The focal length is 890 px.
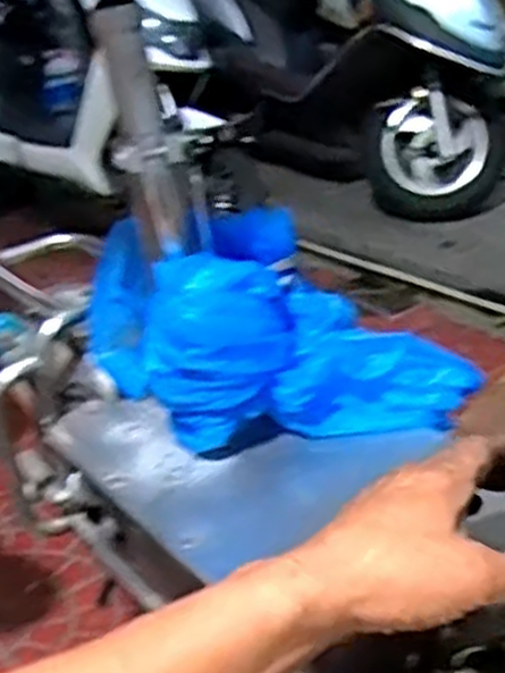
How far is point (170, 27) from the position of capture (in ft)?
8.240

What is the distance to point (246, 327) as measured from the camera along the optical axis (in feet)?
2.009

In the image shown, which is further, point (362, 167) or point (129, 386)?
point (362, 167)

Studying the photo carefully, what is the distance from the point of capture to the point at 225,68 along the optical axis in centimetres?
284.6

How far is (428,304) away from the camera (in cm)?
208.3

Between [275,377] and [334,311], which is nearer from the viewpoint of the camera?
[275,377]

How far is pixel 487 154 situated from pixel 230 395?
2.030m

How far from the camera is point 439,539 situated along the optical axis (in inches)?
15.71

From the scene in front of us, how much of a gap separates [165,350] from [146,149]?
133 millimetres

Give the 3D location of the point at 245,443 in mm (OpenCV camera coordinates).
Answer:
(-5, 80, 657)

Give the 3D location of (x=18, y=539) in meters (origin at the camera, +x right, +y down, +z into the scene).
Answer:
(-0.378, 0.330, 1.438)

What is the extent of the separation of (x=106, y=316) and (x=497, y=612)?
1.264 ft

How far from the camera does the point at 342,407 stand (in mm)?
658

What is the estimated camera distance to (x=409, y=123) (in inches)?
96.40

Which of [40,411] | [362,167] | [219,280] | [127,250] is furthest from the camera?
[362,167]

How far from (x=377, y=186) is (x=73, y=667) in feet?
7.890

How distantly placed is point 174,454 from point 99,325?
0.129m

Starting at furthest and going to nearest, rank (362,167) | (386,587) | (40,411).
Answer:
(362,167)
(40,411)
(386,587)

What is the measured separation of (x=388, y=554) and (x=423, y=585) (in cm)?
2.1

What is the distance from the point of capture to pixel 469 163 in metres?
2.449

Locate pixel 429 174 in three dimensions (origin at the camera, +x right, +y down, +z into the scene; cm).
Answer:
(49.0, -44.6, 247.6)

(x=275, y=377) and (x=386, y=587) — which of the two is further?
(x=275, y=377)

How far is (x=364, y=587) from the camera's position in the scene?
378 mm
